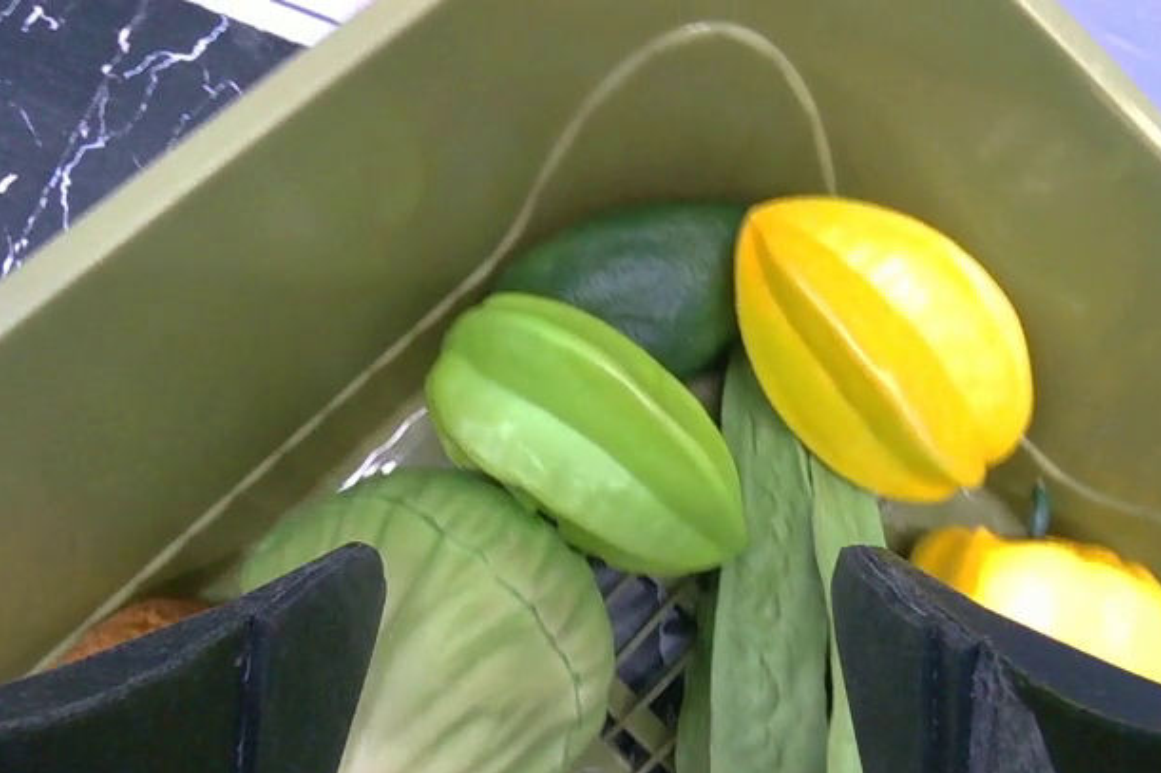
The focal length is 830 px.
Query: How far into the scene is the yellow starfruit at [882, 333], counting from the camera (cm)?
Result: roughly 20.7 centimeters
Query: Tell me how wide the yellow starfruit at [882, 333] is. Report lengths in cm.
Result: roughly 6.5 centimeters
